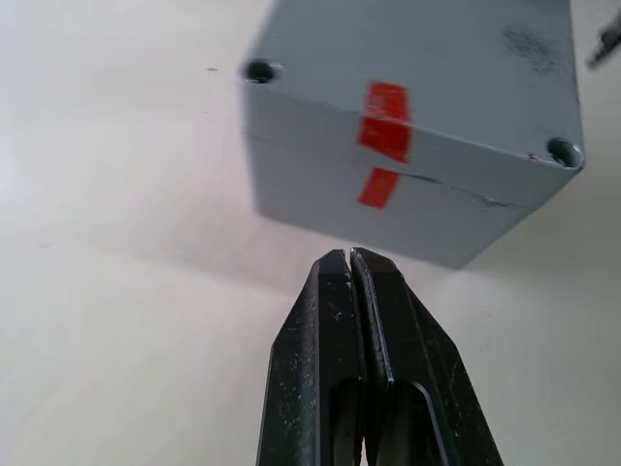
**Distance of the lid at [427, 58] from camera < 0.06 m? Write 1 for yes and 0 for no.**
0

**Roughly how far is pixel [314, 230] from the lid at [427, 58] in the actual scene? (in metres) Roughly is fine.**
around 0.07 m

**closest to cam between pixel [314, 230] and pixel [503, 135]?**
pixel [503, 135]

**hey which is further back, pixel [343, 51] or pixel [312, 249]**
pixel [312, 249]

